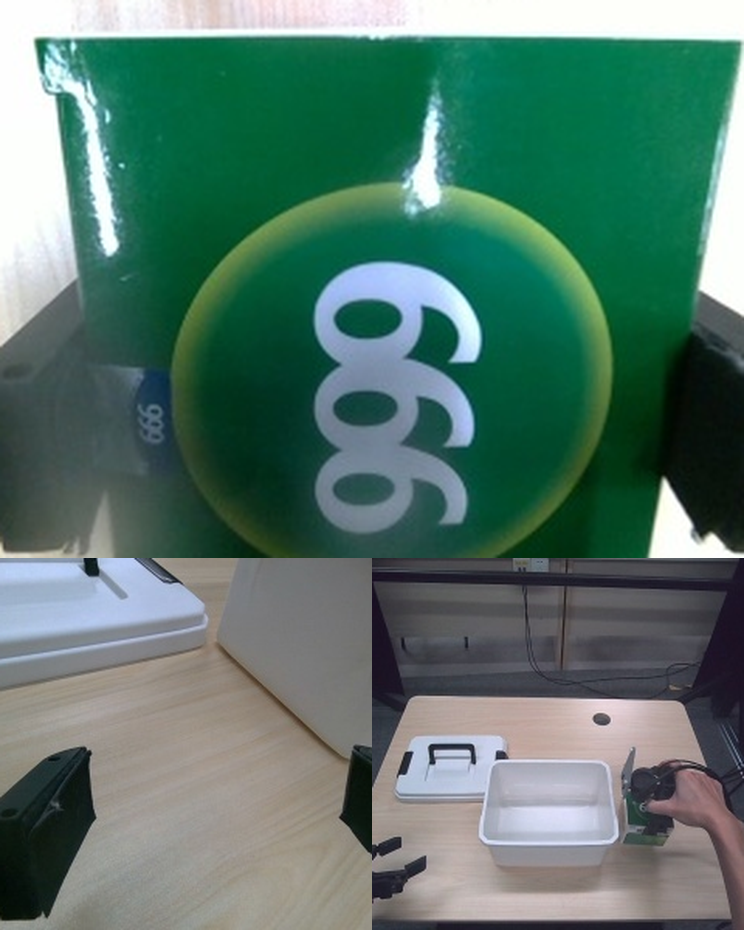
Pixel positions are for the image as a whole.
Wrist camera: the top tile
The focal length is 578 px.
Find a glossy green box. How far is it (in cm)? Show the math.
Position in the image: (382, 205)
Opposite edges: (86, 301), (693, 306)
Size in pixels = √((693 − 86)² + (306 − 301)²) = 607 px
Real size ≈ 7.7 cm
Distance from the camera = focal length × real size / size in pixels = 578 × 7.7 / 607 = 7.3 cm
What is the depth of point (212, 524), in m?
0.079
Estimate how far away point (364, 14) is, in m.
0.164
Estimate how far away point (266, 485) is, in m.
0.077
